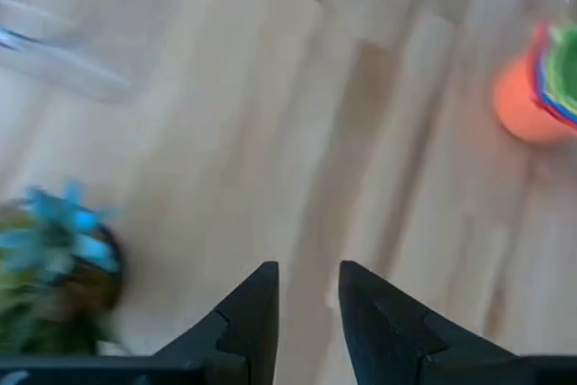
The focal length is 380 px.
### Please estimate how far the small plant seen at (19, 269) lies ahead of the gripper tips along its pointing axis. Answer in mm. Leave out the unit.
75

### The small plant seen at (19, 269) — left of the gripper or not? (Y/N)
Y

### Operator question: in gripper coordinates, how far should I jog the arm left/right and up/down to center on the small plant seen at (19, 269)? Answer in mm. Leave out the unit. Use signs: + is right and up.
-144, -38

